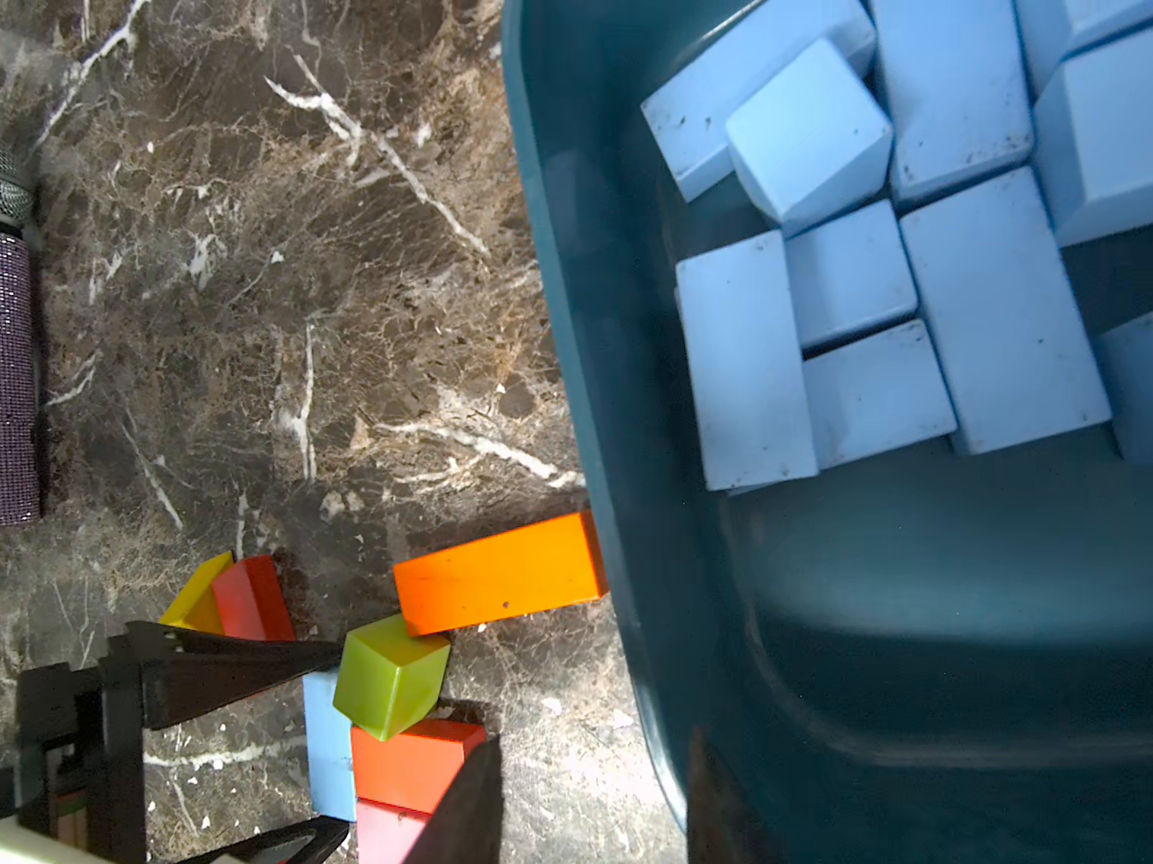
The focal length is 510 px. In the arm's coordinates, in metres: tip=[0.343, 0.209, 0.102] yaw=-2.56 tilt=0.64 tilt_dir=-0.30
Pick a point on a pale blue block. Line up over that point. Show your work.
Pale blue block: pixel (999, 309)
Spot straight below the gripper: (632, 715)
Error right in the image ≈ 0.077 m
Error up in the image ≈ 0.090 m
Image right, in the arm's axes = (cos(yaw), sin(yaw)) = (cos(-2.56), sin(-2.56)) = (-0.836, -0.549)
Image up, in the arm's axes = (-sin(yaw), cos(yaw)) = (0.549, -0.836)
Move = error right * image right + error up * image up = 0.077 * (-0.836, -0.549) + 0.090 * (0.549, -0.836) = (-0.015, -0.118) m
Target = tip + move = (0.343, 0.209) + (-0.015, -0.118) = (0.328, 0.091) m
Length of the move = sqrt((-0.015)^2 + (-0.118)^2) = 0.119 m
Lined up before the move (within 0.02 m)? 0.119 >= 0.02, so no
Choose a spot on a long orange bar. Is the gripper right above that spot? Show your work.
Long orange bar: pixel (532, 568)
Spot straight below the gripper: (632, 715)
Error right in the image ≈ -0.058 m
Error up in the image ≈ 0.019 m
Image right, in the arm's axes = (cos(yaw), sin(yaw)) = (cos(-2.56), sin(-2.56)) = (-0.836, -0.549)
Image up, in the arm's axes = (-sin(yaw), cos(yaw)) = (0.549, -0.836)
Move = error right * image right + error up * image up = -0.058 * (-0.836, -0.549) + 0.019 * (0.549, -0.836) = (0.059, 0.016) m
Target = tip + move = (0.343, 0.209) + (0.059, 0.016) = (0.402, 0.225) m
Length of the move = sqrt(0.059^2 + 0.016^2) = 0.061 m
Lined up (within 0.02 m)? 0.061 >= 0.02, so no
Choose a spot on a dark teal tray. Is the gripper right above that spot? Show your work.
Dark teal tray: pixel (994, 660)
Spot straight below the gripper: (632, 715)
Error right in the image ≈ 0.079 m
Error up in the image ≈ 0.004 m
Image right, in the arm's axes = (cos(yaw), sin(yaw)) = (cos(-2.56), sin(-2.56)) = (-0.836, -0.549)
Image up, in the arm's axes = (-sin(yaw), cos(yaw)) = (0.549, -0.836)
Move = error right * image right + error up * image up = 0.079 * (-0.836, -0.549) + 0.004 * (0.549, -0.836) = (-0.064, -0.047) m
Target = tip + move = (0.343, 0.209) + (-0.064, -0.047) = (0.279, 0.162) m
Length of the move = sqrt((-0.064)^2 + (-0.047)^2) = 0.079 m
Lined up (within 0.02 m)? 0.079 >= 0.02, so no
